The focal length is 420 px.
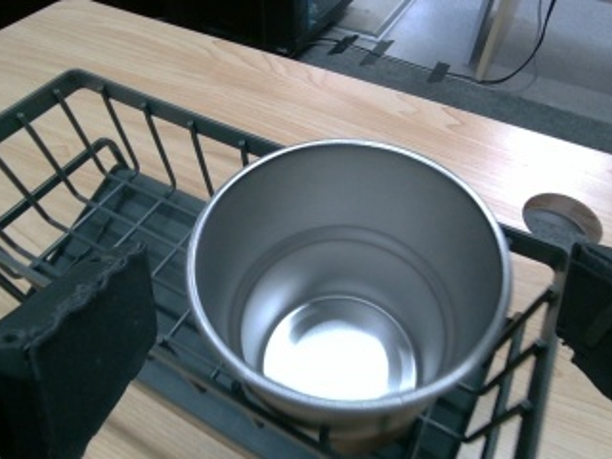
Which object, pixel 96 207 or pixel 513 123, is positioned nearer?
pixel 96 207

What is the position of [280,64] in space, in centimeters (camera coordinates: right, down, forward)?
(-2.4, -15.4, 38.8)

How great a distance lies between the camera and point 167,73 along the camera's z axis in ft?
1.256

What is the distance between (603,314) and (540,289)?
0.187 m

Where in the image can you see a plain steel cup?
[299, 220]

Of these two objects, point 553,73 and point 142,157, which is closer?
point 142,157

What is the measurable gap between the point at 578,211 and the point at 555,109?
140.7cm

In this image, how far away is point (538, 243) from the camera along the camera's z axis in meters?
0.128

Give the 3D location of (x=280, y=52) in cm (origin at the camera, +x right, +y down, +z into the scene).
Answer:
(-9.5, -65.9, 154.9)

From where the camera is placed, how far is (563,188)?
0.932 feet

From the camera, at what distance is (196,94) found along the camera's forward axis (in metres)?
0.362

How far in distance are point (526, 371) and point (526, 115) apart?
1.452 meters

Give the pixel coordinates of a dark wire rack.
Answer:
[73, 75]

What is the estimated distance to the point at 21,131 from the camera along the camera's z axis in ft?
1.103

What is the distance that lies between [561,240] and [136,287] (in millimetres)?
285

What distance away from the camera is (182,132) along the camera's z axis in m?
0.333

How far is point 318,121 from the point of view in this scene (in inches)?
13.24

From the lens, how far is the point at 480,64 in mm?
1498

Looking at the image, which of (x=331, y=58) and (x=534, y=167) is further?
(x=331, y=58)
